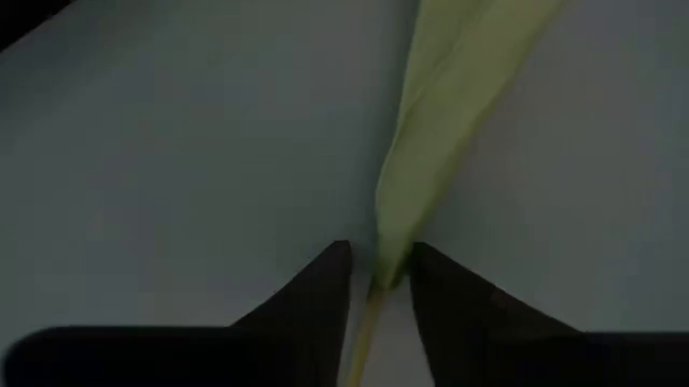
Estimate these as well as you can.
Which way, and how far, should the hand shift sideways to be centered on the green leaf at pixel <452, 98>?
right 1.9 centimeters
